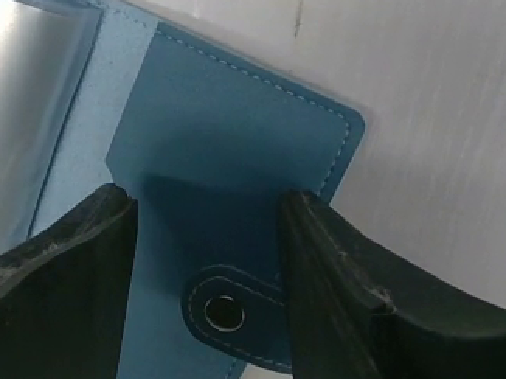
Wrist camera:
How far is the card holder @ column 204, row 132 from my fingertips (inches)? 0.9 inches.
